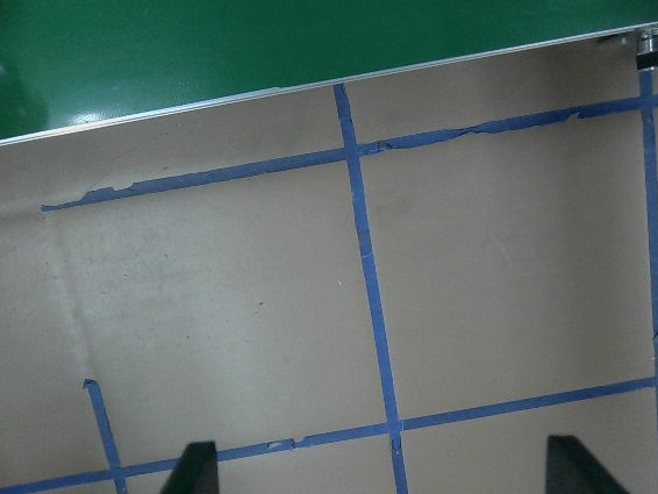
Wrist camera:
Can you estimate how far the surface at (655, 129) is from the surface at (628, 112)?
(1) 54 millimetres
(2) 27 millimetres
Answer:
(2) 27 millimetres
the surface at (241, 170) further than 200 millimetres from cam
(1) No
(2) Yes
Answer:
(2) Yes
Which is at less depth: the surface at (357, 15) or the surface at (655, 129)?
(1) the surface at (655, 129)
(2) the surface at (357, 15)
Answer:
(2) the surface at (357, 15)
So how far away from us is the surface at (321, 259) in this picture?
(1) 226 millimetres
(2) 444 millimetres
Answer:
(2) 444 millimetres
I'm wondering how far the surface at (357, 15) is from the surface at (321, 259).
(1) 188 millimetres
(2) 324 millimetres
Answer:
(1) 188 millimetres
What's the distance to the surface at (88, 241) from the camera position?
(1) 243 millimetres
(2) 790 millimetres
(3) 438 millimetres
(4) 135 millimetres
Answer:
(3) 438 millimetres
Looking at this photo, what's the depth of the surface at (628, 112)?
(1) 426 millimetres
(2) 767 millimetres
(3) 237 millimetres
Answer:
(1) 426 millimetres
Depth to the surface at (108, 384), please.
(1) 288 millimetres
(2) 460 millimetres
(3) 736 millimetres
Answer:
(2) 460 millimetres
